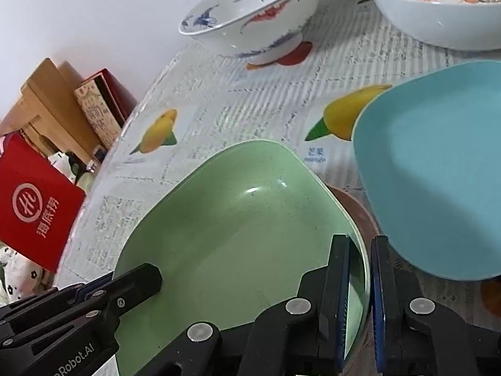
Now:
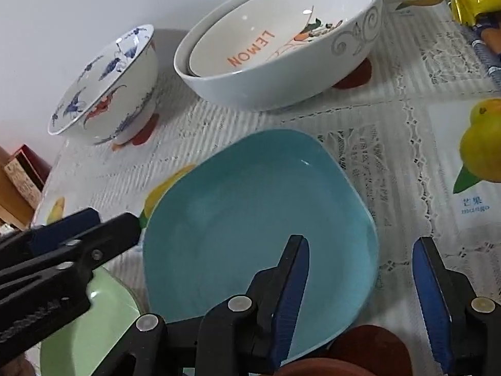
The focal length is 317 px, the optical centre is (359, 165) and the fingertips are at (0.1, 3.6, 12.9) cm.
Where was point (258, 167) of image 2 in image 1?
[472, 92]
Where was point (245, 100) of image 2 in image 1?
[440, 33]
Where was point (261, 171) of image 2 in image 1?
[475, 96]
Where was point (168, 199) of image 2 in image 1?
[376, 105]
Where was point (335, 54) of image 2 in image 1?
out of view
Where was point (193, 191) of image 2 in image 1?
[404, 102]
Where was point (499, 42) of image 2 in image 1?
out of view
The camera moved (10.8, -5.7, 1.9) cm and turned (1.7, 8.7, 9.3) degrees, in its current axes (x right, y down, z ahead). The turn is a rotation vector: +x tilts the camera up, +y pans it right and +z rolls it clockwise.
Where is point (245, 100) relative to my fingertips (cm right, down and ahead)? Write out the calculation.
Same point in image 1: (440, 33)
Lens distortion: too large to triangulate
Estimated depth ≈ 21.6 cm
Right of the camera ≈ -8.3 cm
Down from the camera ≈ -4.7 cm
Offset = (right, down, depth) - fingertips = (-8.3, -4.7, 21.6) - (0.1, 3.6, 12.9) = (-8.4, -8.3, 8.7) cm
Between the fingers? no
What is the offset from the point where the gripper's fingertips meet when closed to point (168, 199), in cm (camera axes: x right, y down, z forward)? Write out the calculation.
Same point in image 1: (376, 105)
Lens distortion: too large to triangulate
Estimated depth ≈ 19.0 cm
Right of the camera ≈ -13.3 cm
Down from the camera ≈ 2.3 cm
Offset = (right, down, depth) - fingertips = (-13.3, 2.3, 19.0) - (0.1, 3.6, 12.9) = (-13.4, -1.3, 6.1) cm
Between the fingers? no
